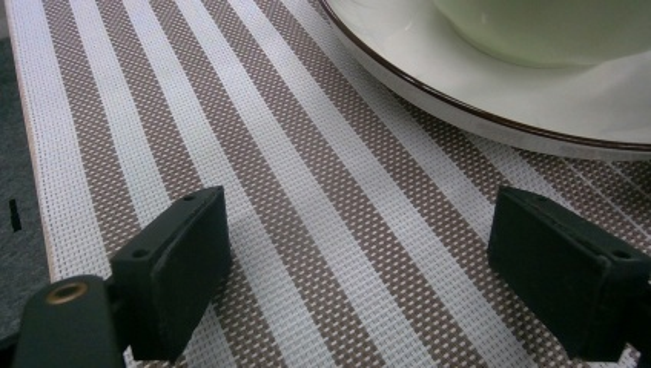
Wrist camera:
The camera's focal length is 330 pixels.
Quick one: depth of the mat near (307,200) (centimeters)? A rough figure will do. about 11 centimeters
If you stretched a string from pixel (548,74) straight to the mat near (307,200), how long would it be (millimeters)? about 115 millimeters
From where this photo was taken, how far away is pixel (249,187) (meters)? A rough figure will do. about 0.11 meters
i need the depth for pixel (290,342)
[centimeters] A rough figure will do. about 9 centimeters
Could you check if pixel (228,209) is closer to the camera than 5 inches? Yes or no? yes
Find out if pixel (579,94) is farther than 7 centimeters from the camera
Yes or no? yes
